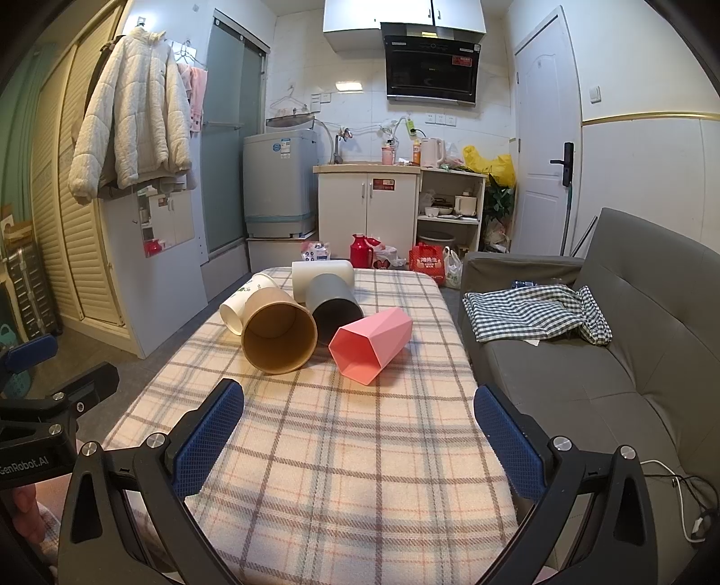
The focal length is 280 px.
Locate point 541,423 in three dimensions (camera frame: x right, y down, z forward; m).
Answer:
(0.378, 0.253, 0.452)

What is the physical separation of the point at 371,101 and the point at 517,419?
2.462 m

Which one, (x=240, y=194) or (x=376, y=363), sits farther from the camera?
(x=240, y=194)

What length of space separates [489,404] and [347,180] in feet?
6.376

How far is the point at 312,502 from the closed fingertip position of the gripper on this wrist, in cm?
13.0

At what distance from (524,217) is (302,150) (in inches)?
65.94

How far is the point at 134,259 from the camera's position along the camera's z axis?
94.7cm

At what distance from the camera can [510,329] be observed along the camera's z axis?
751mm

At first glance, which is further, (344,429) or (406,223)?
(406,223)

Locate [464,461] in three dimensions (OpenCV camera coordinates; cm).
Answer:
(9.1, 14.0, 20.2)

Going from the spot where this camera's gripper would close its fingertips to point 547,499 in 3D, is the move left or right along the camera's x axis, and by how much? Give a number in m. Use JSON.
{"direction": "right", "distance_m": 0.043}

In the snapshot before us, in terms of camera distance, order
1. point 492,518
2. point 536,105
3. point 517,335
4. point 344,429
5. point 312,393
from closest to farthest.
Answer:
point 492,518, point 344,429, point 312,393, point 517,335, point 536,105

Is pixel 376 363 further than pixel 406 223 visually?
No

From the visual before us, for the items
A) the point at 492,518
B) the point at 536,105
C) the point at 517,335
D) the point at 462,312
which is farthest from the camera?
the point at 536,105

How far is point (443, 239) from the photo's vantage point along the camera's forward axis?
6.472 feet

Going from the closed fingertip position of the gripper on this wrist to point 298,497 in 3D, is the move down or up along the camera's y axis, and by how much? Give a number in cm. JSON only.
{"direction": "down", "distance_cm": 11.6}

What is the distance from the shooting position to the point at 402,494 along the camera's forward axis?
0.585 ft

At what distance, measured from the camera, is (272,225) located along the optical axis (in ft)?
6.341

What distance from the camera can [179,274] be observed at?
1.293 metres

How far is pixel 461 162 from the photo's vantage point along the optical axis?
1778 mm

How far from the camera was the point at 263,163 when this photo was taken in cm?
172.3

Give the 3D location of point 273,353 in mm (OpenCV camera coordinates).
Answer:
(-111, 66, 339)

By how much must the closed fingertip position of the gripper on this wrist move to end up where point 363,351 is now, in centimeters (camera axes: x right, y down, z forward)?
(0.3, 2.1, 18.9)

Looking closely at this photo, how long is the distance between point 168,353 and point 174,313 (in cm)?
25.6

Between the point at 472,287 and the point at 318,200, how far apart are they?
1.328 metres

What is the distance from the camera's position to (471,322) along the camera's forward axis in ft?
2.834

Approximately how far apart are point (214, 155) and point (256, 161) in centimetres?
33.9
